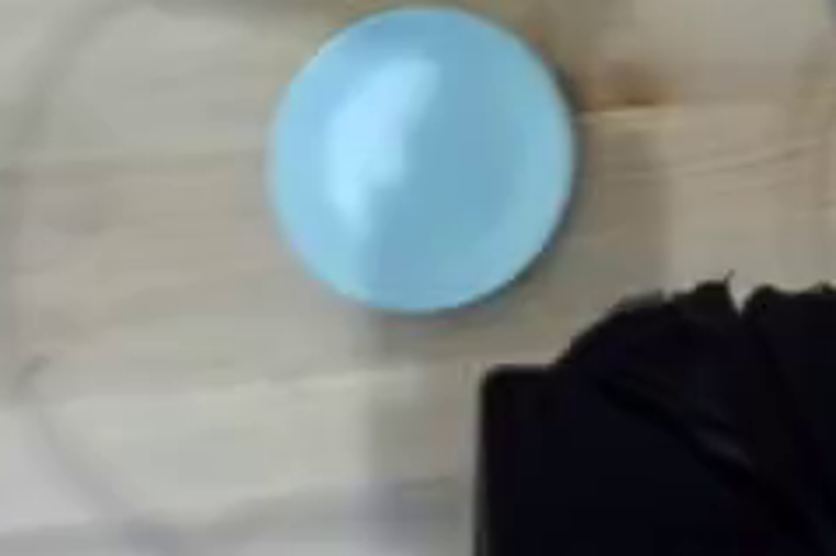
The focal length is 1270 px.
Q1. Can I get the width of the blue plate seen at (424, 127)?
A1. 11.7 centimeters or so.

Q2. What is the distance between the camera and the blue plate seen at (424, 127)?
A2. 49.1 centimeters or so.

